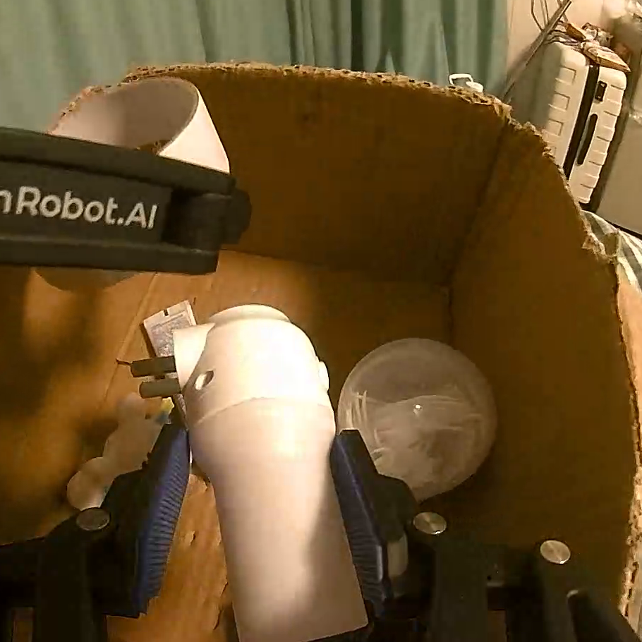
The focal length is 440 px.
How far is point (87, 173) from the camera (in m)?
0.078
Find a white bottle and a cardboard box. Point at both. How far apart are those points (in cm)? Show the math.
White bottle: at (251, 374), depth ≈ 10.7 cm
Cardboard box: at (408, 211), depth ≈ 24.9 cm
Offset in the image plane ≈ 12.3 cm
Depth offset = 24.9 - 10.7 = 14.2 cm
Straight-line distance = √(offset in the image plane² + depth offset²) = √(12.3² + 14.2²) = 18.8 cm
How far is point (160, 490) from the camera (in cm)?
8.6
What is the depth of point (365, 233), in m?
0.277
